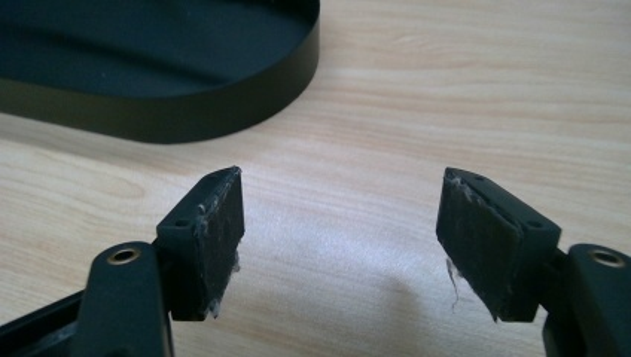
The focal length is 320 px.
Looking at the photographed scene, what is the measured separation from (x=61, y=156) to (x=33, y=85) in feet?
0.11

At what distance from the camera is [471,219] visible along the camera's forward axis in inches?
3.25

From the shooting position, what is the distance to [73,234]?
0.430 feet

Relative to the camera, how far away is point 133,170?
150 mm

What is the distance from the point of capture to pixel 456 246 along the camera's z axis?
0.295 feet

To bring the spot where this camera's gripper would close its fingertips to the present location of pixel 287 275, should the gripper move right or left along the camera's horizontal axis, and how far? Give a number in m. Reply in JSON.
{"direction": "left", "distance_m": 0.019}

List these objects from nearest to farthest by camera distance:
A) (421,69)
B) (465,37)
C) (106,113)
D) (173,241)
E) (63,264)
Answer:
(173,241), (63,264), (106,113), (421,69), (465,37)

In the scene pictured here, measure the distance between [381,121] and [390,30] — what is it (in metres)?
0.09

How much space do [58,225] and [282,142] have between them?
0.332 ft

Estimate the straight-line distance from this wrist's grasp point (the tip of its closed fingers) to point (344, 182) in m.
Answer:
0.03

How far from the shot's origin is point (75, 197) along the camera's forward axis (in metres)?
0.14

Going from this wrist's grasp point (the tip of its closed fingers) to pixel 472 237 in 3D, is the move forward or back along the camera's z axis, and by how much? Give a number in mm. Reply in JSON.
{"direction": "back", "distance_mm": 30}

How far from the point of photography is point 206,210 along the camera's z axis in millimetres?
74

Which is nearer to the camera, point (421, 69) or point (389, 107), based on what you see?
point (389, 107)

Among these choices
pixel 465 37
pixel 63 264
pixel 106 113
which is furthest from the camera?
pixel 465 37

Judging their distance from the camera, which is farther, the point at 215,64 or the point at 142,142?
the point at 215,64

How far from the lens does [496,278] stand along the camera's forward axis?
7.3 cm

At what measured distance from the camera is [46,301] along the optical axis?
0.12 metres

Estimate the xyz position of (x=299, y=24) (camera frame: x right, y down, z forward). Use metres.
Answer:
(-0.010, -0.105, 0.220)

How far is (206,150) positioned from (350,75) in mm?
95

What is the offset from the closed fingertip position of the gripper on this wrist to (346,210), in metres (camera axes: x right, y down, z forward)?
(0.004, 0.007, 0.025)

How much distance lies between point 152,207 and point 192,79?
0.08 metres

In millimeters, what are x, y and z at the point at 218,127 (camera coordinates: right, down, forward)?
(-47, -25, 156)

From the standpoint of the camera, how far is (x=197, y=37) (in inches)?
8.31

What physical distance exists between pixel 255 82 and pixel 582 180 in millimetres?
156

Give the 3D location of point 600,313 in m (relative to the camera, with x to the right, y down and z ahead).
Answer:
(0.045, 0.021, 0.050)

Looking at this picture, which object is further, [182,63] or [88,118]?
[182,63]
